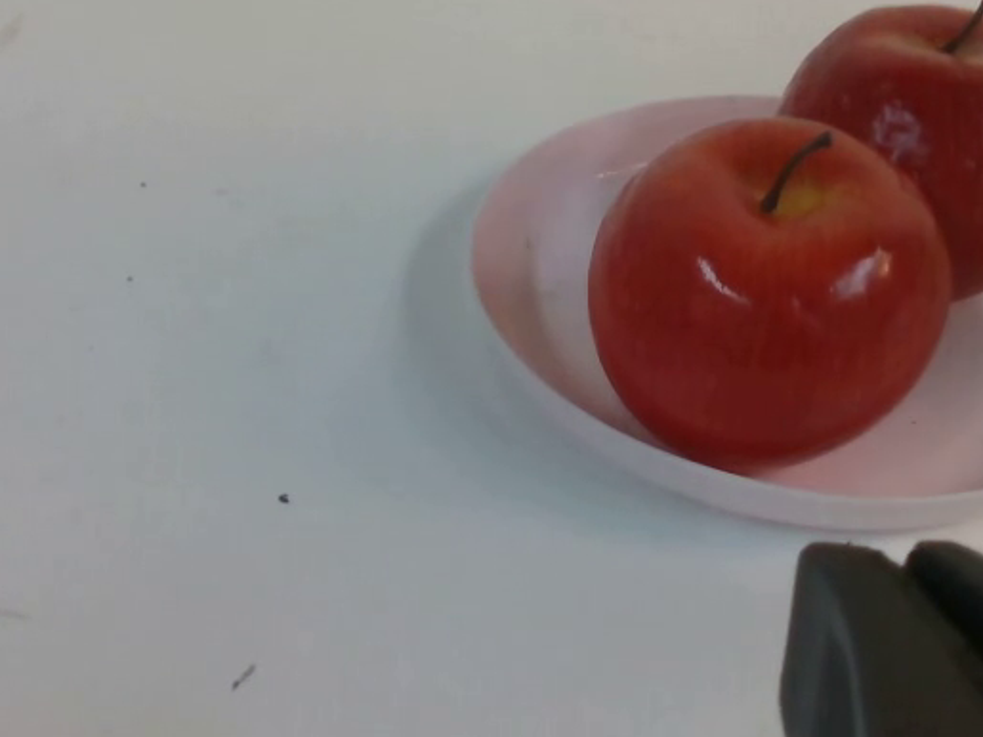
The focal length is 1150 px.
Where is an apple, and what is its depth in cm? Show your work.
Pixel: (770, 279)
Endpoints: (606, 369), (929, 208)
Size in pixels = √((929 - 606)² + (369 - 208)²) = 361 px
True size ≈ 7.6 cm
Distance from the camera = focal length · true size / size in pixels = 1150 · 7.6 / 361 = 24.2 cm
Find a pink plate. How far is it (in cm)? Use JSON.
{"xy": [970, 442], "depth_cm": 29.2}
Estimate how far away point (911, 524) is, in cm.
26.9
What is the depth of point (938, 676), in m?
0.083
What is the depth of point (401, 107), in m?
0.416
